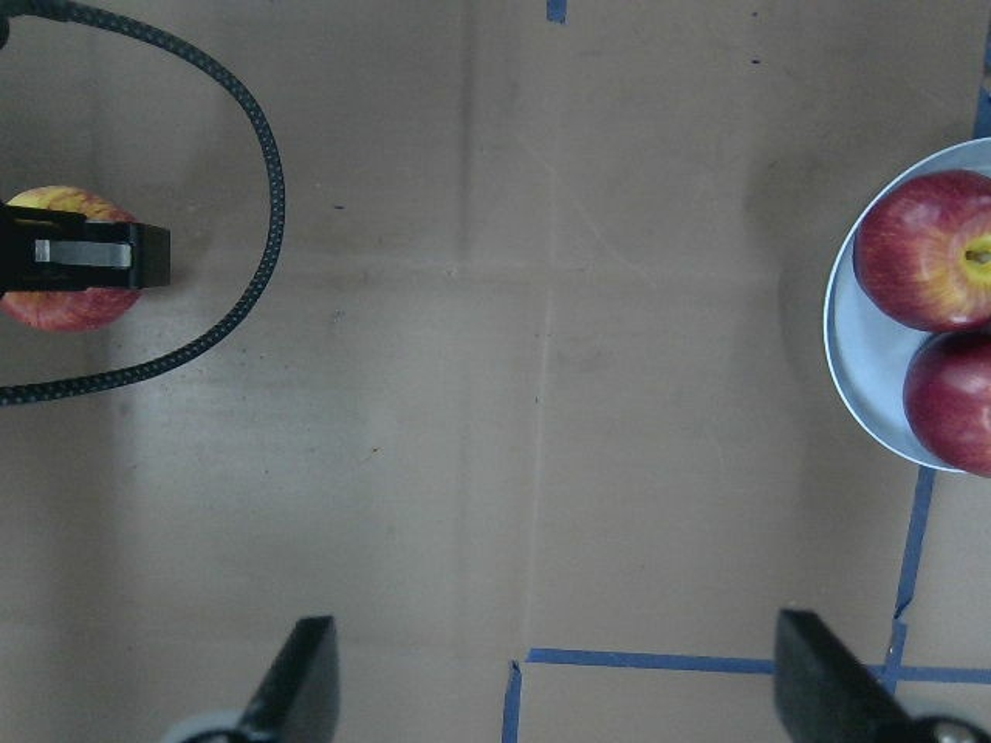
end effector tip to the apple at <923, 239> distance: 28.1 centimetres
